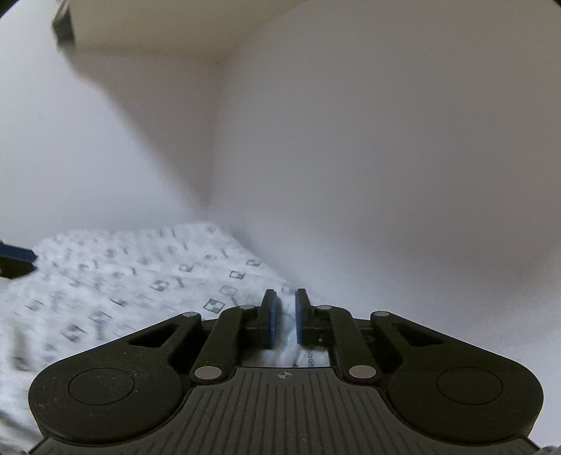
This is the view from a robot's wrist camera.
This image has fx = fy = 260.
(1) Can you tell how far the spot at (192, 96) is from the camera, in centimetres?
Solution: About 31.4 cm.
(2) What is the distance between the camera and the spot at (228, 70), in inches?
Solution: About 12.2 in.
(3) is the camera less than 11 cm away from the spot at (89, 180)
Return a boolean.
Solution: False
